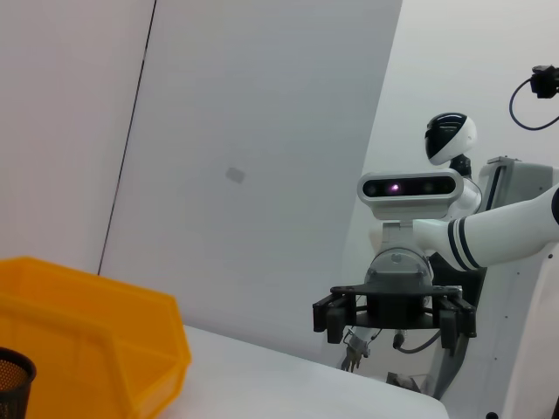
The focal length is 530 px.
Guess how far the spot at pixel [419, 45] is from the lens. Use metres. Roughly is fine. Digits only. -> 2.51
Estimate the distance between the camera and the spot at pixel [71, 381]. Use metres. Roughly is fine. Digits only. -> 0.45
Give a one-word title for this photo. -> Robotics
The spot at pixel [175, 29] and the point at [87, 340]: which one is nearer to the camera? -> point at [87, 340]
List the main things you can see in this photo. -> robot, plastic bin, table, wall panels, black mesh cup
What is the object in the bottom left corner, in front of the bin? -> a black mesh cup
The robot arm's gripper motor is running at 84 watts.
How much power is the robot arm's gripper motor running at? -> 84 watts
